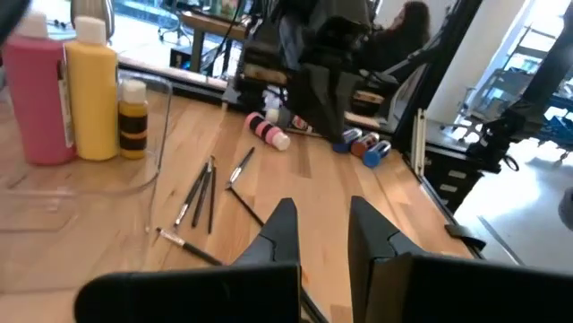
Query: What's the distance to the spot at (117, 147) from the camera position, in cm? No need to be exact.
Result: The depth is 38 cm.
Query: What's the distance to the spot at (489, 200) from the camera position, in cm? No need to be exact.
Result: The depth is 263 cm.
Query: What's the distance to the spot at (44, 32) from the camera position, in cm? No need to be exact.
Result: The depth is 29 cm.
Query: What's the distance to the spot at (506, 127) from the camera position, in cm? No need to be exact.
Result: The depth is 68 cm.
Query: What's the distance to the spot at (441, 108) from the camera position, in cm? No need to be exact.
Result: The depth is 390 cm.
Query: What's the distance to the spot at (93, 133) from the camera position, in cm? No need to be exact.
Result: The depth is 35 cm.
